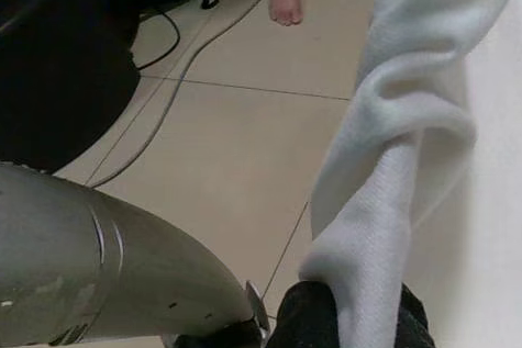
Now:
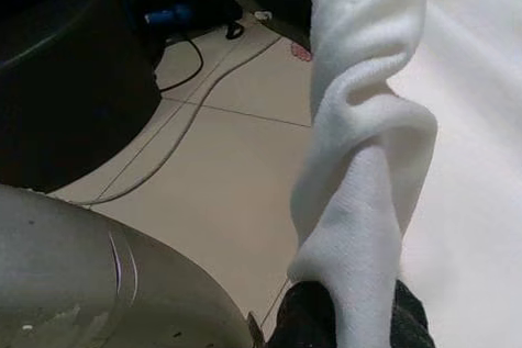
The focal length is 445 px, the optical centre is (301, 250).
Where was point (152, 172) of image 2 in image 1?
[138, 154]
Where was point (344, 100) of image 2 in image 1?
moved
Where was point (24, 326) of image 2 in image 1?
[3, 303]
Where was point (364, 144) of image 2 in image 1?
moved
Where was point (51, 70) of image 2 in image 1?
[21, 54]
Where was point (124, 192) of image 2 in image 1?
[111, 176]
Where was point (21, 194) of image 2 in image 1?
out of view
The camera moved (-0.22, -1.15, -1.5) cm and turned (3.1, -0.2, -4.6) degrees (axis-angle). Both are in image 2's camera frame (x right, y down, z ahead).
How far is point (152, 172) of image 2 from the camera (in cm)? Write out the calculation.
In image 1: (138, 154)
Lens distortion: small
With the camera's turn undone = (138, 154) rotated by (-3.1, 0.2, 4.6) degrees = (149, 167)
Parallax in y = 167 − 172 = -5 px, too small to triangulate
Depth by eye ≈ 104.6 cm
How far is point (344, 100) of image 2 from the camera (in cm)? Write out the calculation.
In image 1: it moved, so can't triangulate
Depth by eye ≈ 7.9 cm
